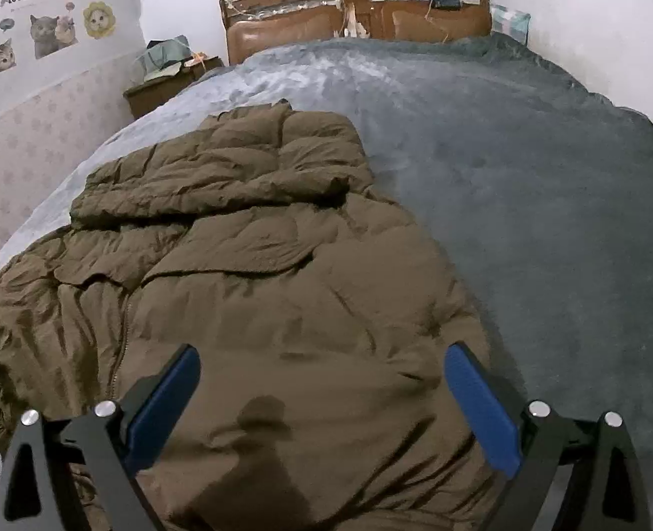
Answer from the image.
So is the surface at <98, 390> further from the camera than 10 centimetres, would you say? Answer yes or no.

Yes.

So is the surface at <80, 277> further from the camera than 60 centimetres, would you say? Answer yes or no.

No.

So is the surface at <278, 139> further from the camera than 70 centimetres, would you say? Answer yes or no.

No.

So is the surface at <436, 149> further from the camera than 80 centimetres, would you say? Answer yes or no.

No.

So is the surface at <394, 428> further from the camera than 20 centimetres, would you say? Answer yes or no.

No.

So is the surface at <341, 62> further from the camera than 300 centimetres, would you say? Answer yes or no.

No.

